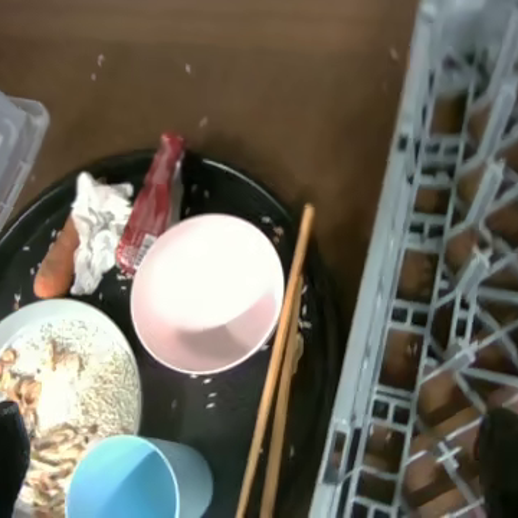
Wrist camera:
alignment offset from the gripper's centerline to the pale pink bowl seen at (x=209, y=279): 3.1 cm left and 10.7 cm down.
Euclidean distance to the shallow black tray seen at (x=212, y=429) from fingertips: 28.1 cm.
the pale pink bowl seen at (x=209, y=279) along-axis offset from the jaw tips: 27.4 cm.
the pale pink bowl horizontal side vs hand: Left.
